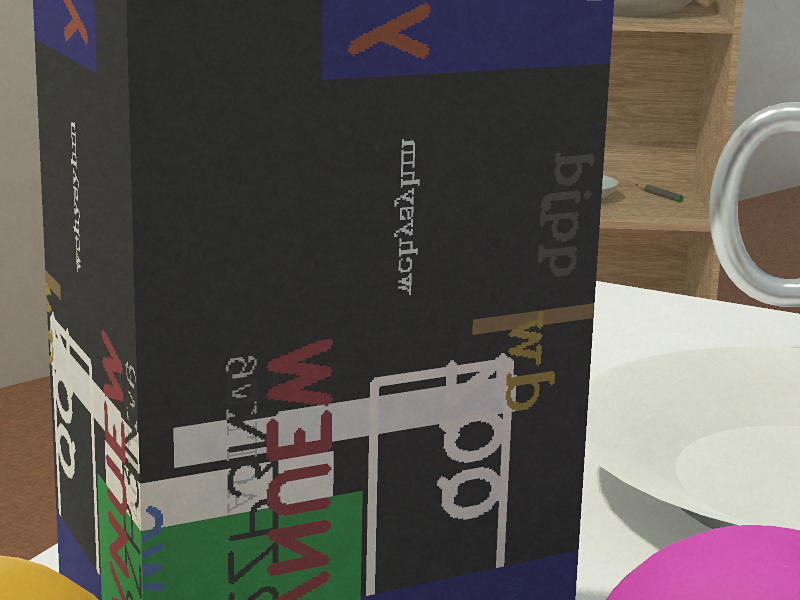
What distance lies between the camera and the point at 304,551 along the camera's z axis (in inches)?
11.81

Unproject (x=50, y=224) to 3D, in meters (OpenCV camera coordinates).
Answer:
(-0.071, -0.015, 0.319)

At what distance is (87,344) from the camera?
303mm

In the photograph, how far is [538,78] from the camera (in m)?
0.294

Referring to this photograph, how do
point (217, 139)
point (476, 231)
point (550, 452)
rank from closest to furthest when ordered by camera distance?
point (217, 139)
point (476, 231)
point (550, 452)

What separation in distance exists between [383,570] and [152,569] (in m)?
0.048

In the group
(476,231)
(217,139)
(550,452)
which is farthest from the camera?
(550,452)

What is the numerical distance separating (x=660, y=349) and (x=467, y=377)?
0.274 m

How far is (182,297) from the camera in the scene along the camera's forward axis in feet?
0.898

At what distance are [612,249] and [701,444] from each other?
6.173 feet

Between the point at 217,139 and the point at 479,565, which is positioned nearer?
the point at 217,139

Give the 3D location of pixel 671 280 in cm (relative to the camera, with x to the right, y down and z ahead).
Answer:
(40.7, -2.9, 234.9)

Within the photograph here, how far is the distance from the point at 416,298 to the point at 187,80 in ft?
0.204

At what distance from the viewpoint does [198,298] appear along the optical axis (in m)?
0.275

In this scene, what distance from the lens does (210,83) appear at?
0.265m

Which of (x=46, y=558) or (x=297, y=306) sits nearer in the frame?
(x=297, y=306)

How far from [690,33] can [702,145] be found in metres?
0.161

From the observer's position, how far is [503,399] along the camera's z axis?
311 millimetres

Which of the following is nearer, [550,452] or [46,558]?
[550,452]

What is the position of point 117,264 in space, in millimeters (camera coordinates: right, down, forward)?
(-50, -6, 277)

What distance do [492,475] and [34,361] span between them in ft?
9.104

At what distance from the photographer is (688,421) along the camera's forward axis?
48.2 centimetres

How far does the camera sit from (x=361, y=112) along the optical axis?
0.279 meters
